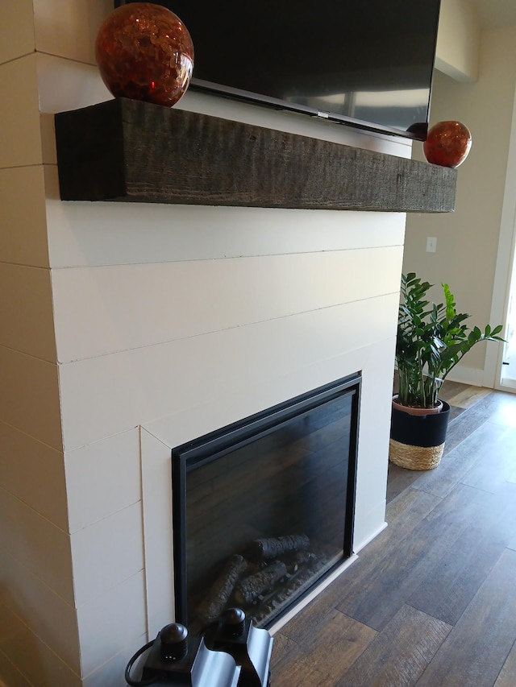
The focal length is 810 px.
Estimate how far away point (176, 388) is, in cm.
238.1
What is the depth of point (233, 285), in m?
2.50
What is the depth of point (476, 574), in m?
3.31
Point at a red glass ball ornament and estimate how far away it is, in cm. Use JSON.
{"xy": [447, 143], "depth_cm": 295.3}
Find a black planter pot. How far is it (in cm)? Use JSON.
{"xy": [418, 438], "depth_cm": 428.6}
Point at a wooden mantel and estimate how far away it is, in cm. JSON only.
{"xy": [232, 166], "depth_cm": 212.7}
